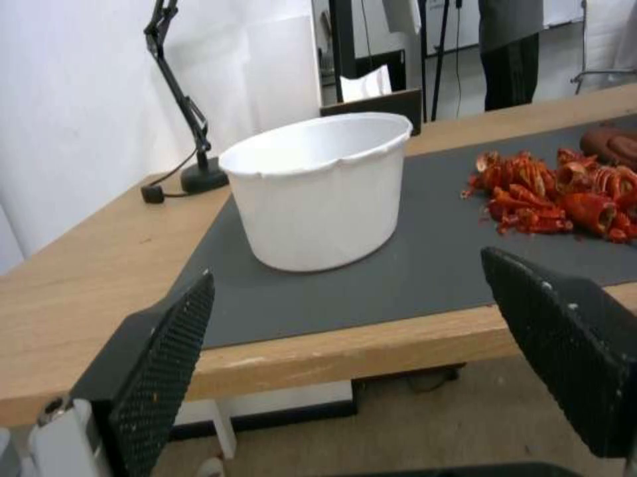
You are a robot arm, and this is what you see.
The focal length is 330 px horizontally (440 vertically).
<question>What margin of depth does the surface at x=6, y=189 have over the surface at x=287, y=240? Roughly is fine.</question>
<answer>by 54 centimetres</answer>
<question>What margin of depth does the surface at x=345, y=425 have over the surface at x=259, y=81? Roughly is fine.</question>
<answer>by 31 centimetres</answer>
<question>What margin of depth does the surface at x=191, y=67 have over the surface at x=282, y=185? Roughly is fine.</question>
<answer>by 50 centimetres</answer>
